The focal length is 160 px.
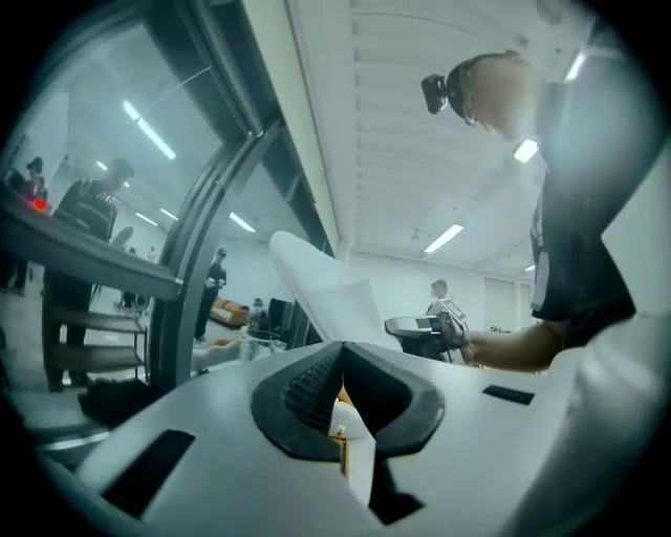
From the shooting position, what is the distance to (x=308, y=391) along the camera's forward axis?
0.226 ft

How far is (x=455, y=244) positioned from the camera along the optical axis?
123.05 inches

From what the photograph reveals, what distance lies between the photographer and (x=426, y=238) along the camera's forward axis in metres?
3.217

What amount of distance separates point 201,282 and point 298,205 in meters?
1.442

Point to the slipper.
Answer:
(314, 278)

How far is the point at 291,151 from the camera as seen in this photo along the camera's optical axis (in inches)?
38.17

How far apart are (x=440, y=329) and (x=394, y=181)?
2293mm

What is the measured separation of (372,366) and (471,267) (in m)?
5.464

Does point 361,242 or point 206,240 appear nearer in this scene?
point 206,240

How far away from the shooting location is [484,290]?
12.007 feet

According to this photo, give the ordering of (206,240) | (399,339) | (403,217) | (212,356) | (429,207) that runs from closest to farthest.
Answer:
1. (399,339)
2. (206,240)
3. (212,356)
4. (429,207)
5. (403,217)

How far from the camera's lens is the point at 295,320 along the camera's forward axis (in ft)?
6.900

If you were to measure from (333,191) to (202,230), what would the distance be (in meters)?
1.826

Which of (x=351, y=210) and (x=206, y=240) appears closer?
(x=206, y=240)

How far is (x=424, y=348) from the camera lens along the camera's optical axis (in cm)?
23.3

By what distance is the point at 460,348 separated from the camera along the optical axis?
228 millimetres

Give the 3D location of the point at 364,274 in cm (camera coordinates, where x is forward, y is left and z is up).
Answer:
(405.3, -66.5, -20.8)

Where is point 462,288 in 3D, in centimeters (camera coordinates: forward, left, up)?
(373.4, -347.3, -63.7)
